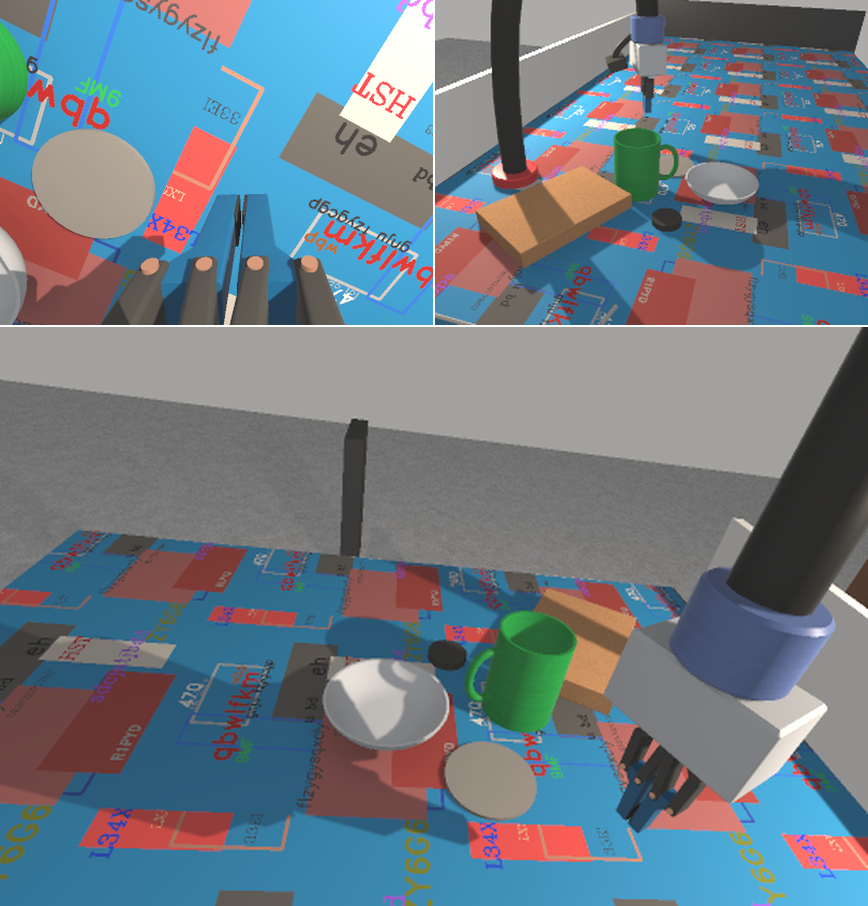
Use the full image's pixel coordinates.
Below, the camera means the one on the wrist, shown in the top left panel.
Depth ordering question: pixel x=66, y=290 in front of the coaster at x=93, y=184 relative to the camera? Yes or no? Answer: no
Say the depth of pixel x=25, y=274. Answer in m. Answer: 0.249 meters
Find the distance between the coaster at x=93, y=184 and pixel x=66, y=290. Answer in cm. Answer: 12.2 centimeters
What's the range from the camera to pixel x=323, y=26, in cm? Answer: 14.6 centimeters
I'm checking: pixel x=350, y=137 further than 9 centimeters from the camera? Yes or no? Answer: yes
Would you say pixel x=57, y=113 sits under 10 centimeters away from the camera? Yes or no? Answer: no
